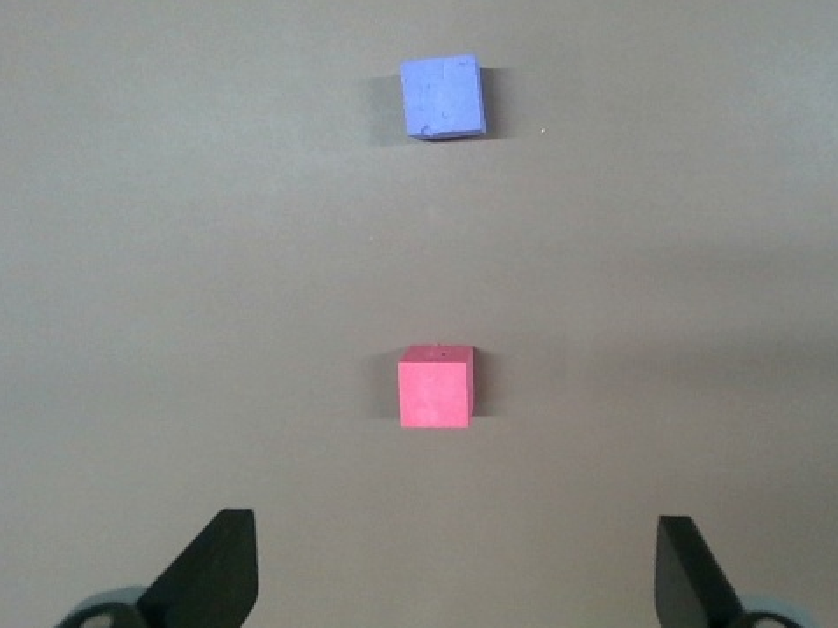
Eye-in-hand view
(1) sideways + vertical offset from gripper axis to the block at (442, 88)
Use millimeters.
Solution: 36 mm left, 195 mm up
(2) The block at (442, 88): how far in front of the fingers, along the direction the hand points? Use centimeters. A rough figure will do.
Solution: 40 cm
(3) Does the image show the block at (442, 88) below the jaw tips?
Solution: no
